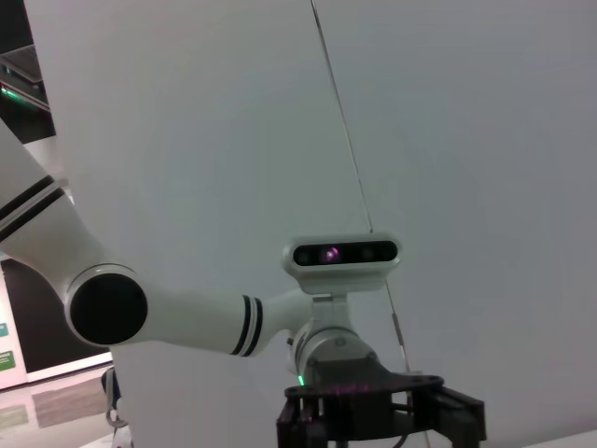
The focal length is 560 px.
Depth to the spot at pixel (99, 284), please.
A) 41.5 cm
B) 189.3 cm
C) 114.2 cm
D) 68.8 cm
A
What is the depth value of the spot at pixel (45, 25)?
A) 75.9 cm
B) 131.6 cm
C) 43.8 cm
A
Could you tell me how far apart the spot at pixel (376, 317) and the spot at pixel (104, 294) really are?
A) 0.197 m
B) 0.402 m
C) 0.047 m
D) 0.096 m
B
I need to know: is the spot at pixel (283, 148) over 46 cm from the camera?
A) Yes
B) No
A
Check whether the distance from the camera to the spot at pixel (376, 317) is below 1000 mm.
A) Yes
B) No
A
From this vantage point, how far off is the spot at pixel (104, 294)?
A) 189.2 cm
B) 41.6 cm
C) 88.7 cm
B
